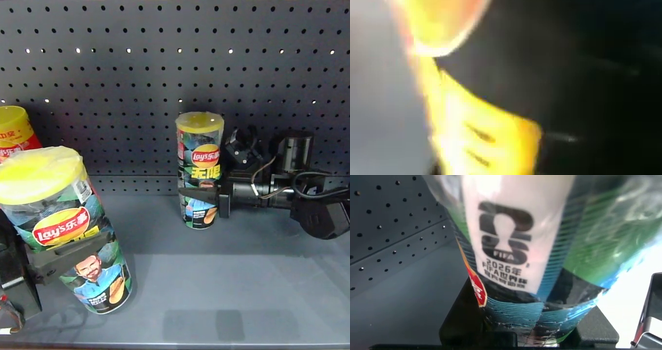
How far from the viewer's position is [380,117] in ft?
0.768

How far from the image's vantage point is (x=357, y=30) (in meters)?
0.301

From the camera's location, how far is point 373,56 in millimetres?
276

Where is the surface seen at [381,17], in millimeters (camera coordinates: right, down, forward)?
(-102, -57, 310)

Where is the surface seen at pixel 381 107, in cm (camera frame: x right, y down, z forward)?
(-8.0, 1.3, 24.0)

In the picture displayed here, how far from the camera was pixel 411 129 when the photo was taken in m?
0.225

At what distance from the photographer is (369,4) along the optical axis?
0.325m

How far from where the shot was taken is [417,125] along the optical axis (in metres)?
0.227

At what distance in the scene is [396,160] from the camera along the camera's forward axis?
21.1 cm

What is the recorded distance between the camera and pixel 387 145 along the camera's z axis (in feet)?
0.716

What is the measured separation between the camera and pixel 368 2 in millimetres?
328

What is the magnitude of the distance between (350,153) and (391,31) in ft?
0.377

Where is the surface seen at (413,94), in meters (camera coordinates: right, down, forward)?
(-0.061, 0.005, 0.245)
